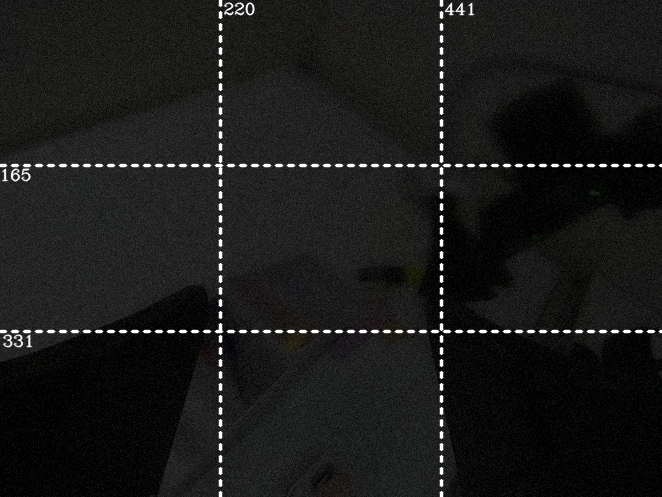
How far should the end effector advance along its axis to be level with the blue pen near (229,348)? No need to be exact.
4 inches.

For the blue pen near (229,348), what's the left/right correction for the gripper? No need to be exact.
Left: 4 inches.

